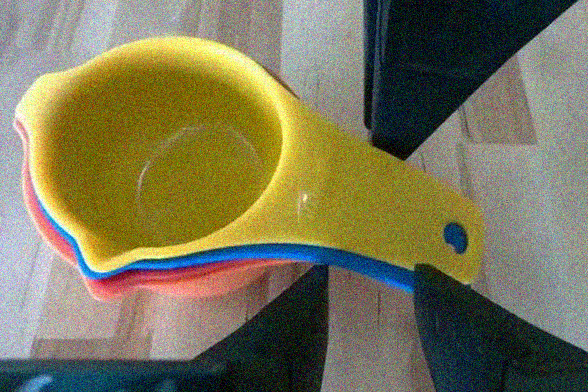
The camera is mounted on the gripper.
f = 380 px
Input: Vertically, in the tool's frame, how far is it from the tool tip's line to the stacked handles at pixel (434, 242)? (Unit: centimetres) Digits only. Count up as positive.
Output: 0.9
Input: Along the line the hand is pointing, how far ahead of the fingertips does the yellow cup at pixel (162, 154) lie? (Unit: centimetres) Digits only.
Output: 3.9
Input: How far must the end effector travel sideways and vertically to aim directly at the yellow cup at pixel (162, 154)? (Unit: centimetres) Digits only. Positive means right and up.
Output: -7.4, 3.0
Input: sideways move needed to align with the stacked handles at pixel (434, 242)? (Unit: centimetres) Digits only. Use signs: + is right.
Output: 1.8
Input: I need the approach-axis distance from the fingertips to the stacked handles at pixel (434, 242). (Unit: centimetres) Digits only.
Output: 0.9
